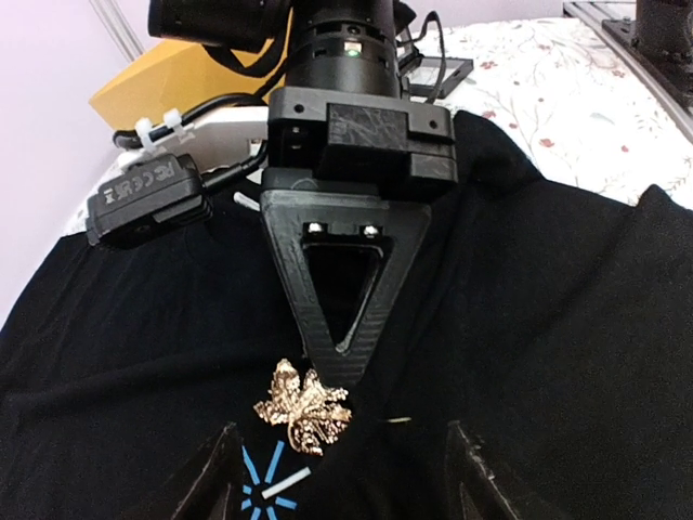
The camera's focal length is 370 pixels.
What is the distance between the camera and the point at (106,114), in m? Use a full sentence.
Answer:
From where the picture was taken, the point at (106,114) is about 0.358 m away.
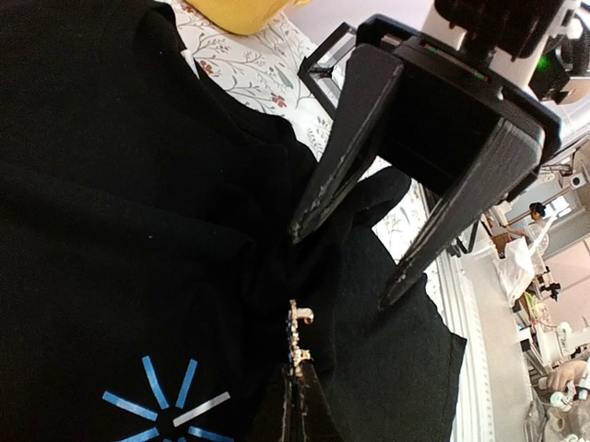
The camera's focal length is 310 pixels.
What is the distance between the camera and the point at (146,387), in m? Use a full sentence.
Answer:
From where the picture was taken, the point at (146,387) is about 0.091 m away.
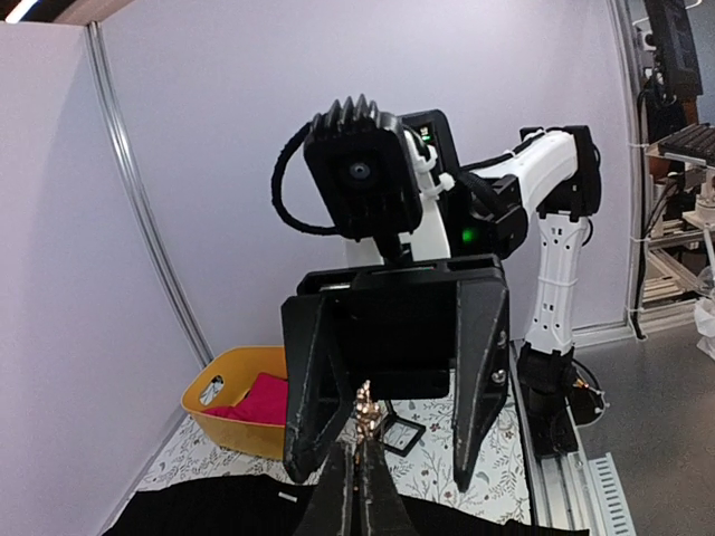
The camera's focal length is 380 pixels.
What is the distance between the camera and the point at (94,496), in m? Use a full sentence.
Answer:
From where the picture was taken, the point at (94,496) is about 0.500 m away.
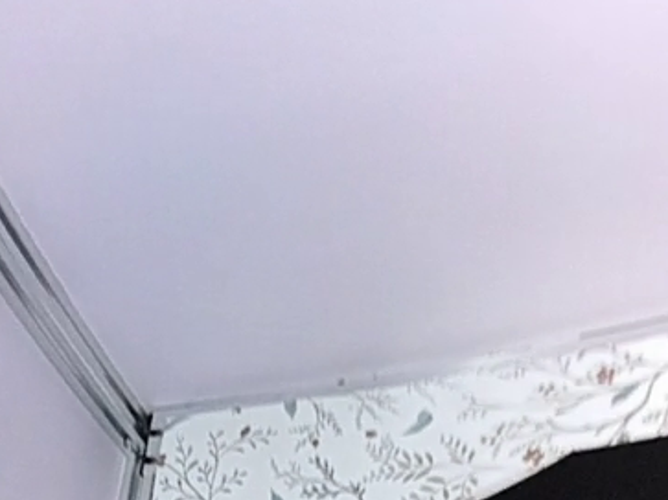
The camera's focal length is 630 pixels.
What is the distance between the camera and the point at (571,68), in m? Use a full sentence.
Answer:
From where the picture was taken, the point at (571,68) is about 0.357 m away.
